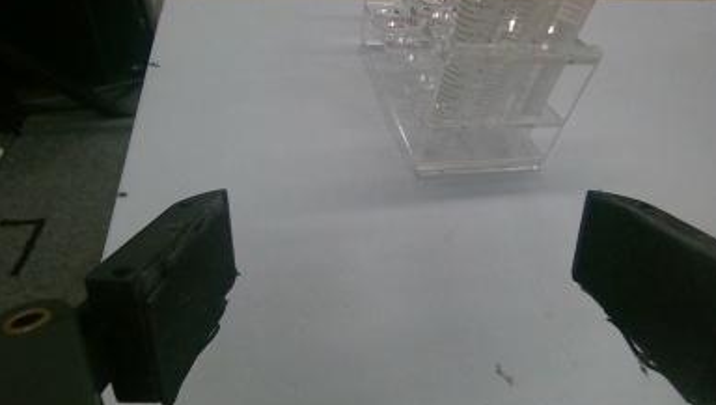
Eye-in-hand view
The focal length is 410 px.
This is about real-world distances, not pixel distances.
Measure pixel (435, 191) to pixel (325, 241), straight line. About 6.9 cm apart.
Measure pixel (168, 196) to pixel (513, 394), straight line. About 17.5 cm, straight-line.
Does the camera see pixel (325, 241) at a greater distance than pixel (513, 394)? yes
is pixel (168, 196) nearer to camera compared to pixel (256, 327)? no
